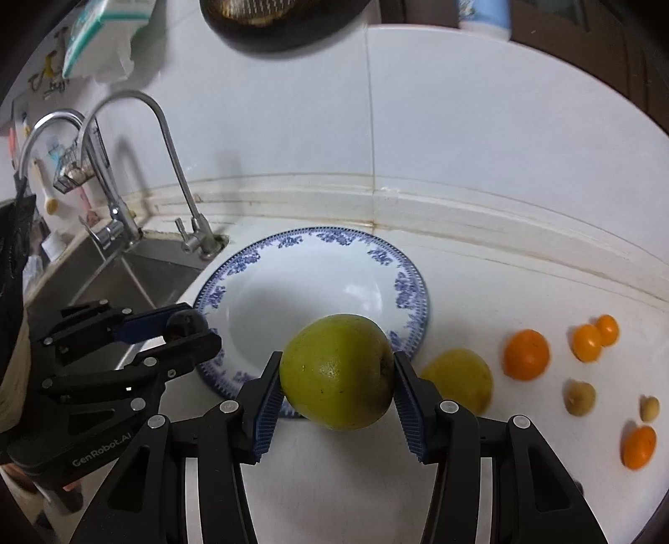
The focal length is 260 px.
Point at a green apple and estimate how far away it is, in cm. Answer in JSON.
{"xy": [337, 370], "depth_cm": 8.8}
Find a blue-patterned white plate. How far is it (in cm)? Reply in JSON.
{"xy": [318, 276], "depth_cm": 25.2}
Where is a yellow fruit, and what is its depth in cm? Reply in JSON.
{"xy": [460, 379], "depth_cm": 12.7}
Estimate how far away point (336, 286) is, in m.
0.24
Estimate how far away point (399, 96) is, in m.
0.21
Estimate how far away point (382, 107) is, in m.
0.22
